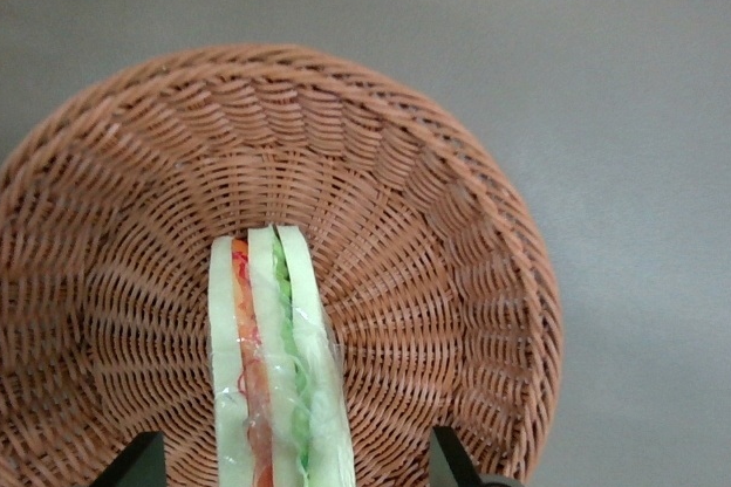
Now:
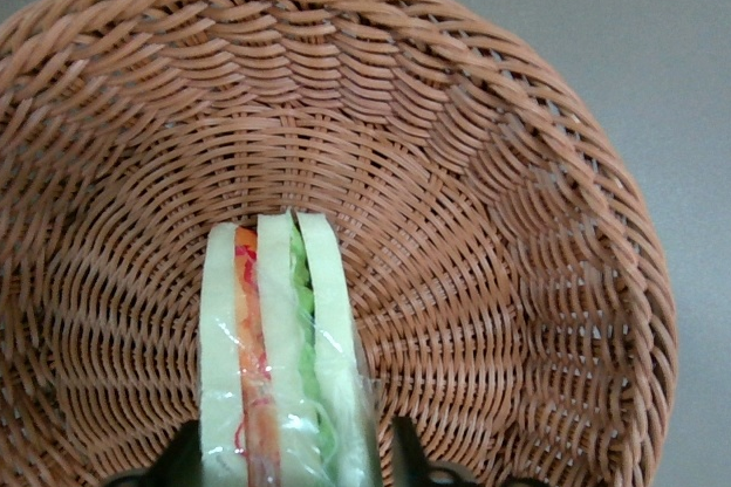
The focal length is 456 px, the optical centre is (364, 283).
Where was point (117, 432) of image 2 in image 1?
[144, 408]
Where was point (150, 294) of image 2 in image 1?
[167, 295]
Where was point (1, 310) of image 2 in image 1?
[53, 313]
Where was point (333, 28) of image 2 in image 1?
[295, 93]
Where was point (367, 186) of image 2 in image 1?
[330, 204]
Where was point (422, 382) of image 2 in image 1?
[381, 353]
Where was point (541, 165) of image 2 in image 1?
[452, 182]
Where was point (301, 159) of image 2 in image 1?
[279, 186]
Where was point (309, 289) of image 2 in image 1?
[288, 281]
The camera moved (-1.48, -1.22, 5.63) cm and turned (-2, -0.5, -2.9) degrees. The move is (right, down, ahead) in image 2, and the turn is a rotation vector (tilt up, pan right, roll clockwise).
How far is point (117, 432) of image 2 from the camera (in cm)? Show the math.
In image 1: (144, 408)
Lens distortion: small
Corrected for the turn = (144, 408) rotated by (2, 0.5, 2.9) degrees = (145, 380)
Shift in y = 380 - 432 = -52 px
Pixels from centre = 380 - 283 = 97 px
Depth = (focal length * move down - pixels from centre * move ahead) / shift = (456 * (-1.22) - 97 * 5.63) / (-52) = (-556.32 - 546.11) / (-52) = -1102.43 / (-52) = 21.2 cm
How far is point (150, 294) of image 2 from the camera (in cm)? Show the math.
In image 1: (167, 295)
Lens distortion: small
Corrected for the turn = (167, 295) rotated by (2, 0.5, 2.9) degrees = (172, 269)
Shift in y = 269 - 294 = -25 px
Pixels from centre = 269 - 283 = -14 px
Depth = (focal length * move down - pixels from centre * move ahead) / shift = (456 * (-1.22) - (-14) * 5.63) / (-25) = (-556.32 - (-78.82)) / (-25) = -477.5 / (-25) = 19.1 cm
